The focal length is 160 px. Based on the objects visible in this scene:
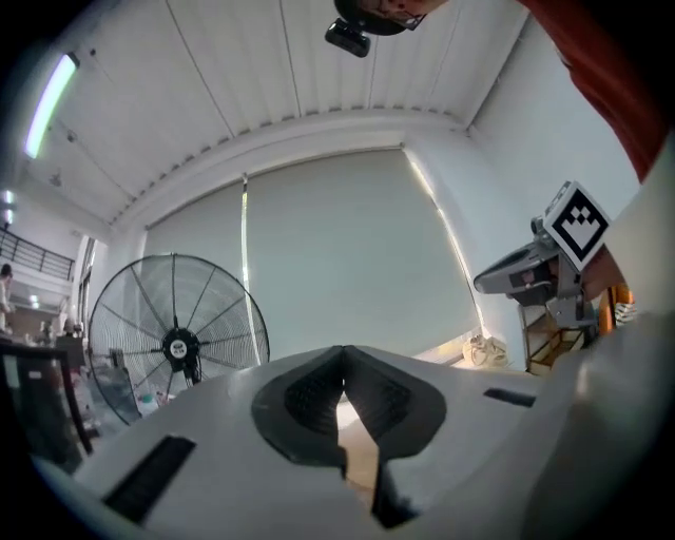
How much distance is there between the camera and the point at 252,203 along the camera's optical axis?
52.22 inches

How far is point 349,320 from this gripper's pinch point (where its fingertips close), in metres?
0.991

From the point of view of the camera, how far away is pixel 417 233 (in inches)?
47.50

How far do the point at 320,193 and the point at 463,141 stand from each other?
1836mm

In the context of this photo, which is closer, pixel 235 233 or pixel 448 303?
pixel 448 303

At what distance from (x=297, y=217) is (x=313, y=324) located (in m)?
0.845

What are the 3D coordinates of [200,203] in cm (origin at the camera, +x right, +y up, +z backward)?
(-152.3, 72.8, -138.0)

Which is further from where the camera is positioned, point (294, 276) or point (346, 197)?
point (346, 197)

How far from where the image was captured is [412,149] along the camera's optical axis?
4.476 ft

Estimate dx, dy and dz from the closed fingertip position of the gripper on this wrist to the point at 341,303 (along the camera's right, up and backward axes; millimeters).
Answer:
(13, -186, -972)

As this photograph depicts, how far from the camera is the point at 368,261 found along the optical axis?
115.6 cm

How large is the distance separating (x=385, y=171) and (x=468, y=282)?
1.254 meters

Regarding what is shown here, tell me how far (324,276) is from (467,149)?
211.0 cm

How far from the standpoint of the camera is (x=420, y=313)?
1049 millimetres

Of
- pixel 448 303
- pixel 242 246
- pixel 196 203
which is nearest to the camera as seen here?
pixel 448 303

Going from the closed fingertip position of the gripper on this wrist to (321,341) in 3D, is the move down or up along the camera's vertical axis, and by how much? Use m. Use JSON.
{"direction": "down", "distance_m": 0.439}

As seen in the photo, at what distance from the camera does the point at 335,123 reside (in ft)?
4.043

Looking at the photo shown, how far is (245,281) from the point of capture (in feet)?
3.750

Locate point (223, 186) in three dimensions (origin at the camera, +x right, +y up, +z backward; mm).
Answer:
(-1245, 893, -1399)

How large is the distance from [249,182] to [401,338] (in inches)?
76.47

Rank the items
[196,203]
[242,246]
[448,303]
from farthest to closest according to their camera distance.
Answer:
1. [196,203]
2. [242,246]
3. [448,303]

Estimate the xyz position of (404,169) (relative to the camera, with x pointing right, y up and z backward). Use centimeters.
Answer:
(66.5, 99.7, -138.8)

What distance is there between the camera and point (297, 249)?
3.911 feet

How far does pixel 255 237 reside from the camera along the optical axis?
1.231 metres

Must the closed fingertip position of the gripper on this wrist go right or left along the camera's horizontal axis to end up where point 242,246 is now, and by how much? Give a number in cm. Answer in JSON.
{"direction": "left", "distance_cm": 81.6}

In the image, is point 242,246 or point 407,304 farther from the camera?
point 242,246

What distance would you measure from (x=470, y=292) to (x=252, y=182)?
7.346 feet
